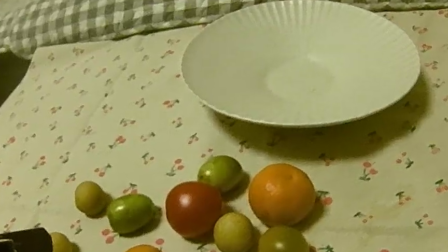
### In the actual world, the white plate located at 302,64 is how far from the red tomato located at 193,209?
~20.3 centimetres

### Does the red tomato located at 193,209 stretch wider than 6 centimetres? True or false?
false

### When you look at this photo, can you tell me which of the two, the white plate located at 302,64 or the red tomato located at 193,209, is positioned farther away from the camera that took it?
the white plate

